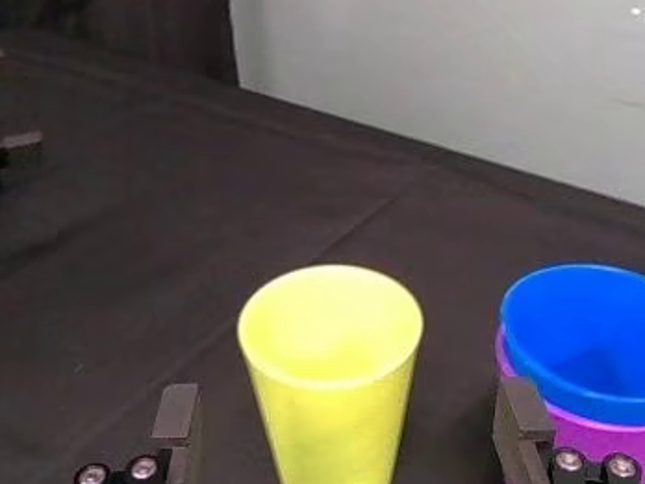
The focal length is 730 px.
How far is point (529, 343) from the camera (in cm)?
26.5
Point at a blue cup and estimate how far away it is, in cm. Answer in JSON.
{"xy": [614, 345], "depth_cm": 26.4}
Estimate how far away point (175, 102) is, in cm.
64.0
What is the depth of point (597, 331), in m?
0.266
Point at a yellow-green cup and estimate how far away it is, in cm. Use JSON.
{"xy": [328, 334], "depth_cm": 29.1}
